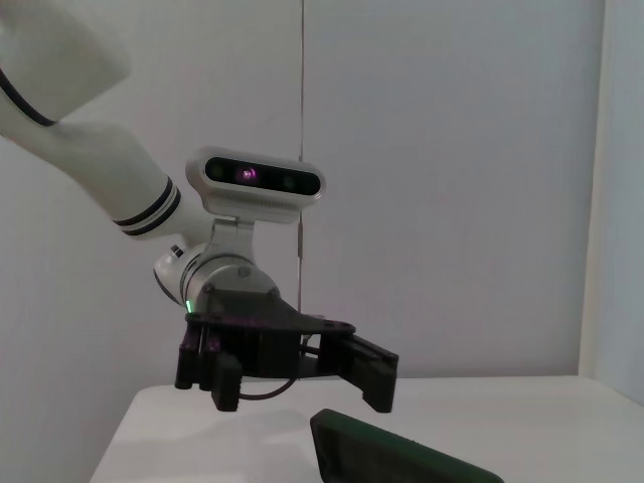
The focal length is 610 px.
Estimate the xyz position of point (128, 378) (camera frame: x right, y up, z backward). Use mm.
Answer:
(-248, -168, -758)

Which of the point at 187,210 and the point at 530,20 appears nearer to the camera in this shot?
the point at 187,210

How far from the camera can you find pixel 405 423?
66.5cm

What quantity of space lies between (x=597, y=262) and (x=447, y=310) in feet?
0.667

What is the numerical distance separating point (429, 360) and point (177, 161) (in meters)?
0.413

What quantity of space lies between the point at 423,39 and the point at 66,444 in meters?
0.664

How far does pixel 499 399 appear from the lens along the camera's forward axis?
2.442 feet

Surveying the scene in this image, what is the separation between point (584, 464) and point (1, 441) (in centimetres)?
66.2

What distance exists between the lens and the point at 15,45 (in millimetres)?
360

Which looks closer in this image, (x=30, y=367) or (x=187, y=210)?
(x=187, y=210)

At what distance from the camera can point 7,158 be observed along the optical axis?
2.329 ft

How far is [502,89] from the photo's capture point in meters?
0.777

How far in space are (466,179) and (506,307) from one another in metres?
0.181

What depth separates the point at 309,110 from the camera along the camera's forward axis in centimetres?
75.0

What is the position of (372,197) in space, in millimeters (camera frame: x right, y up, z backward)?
(56, 58, -775)

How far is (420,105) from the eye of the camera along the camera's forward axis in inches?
30.18

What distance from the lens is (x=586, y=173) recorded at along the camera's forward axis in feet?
2.635

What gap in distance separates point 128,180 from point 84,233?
12.54 inches

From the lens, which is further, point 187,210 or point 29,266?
point 29,266

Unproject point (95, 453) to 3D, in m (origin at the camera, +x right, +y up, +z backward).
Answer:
(-0.290, -0.261, -0.763)

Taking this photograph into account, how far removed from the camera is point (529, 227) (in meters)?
0.807
